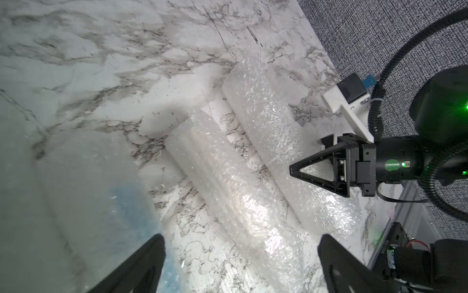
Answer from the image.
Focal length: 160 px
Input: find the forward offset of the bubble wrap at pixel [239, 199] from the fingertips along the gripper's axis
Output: 8.7 cm
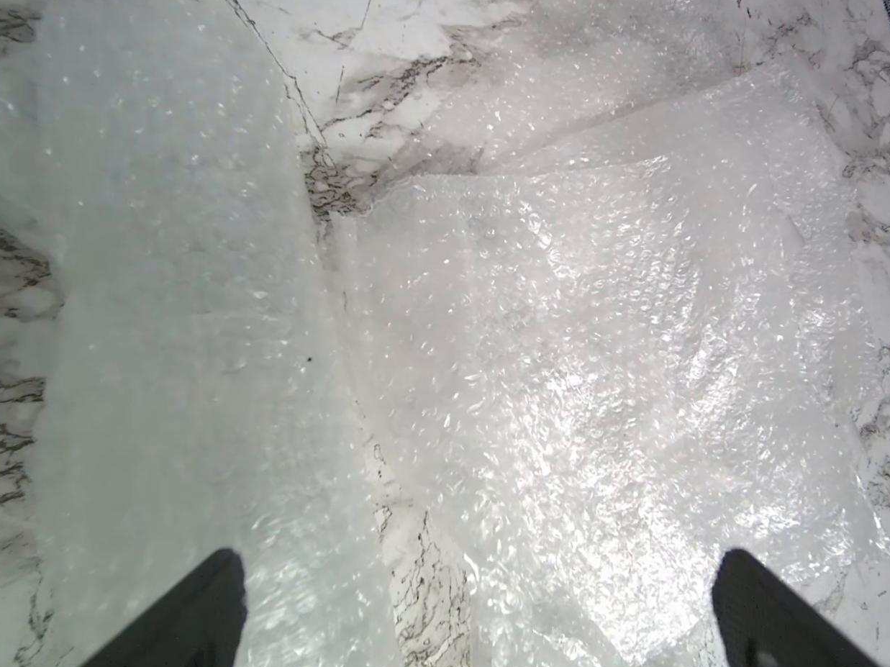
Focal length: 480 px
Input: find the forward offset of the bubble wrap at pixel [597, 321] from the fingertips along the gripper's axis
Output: 19.7 cm
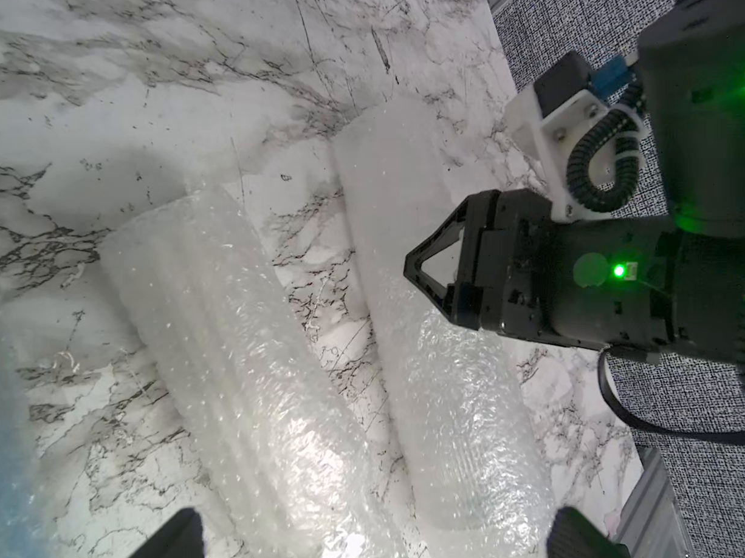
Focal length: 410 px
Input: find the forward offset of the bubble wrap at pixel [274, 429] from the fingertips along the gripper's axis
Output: 8.0 cm
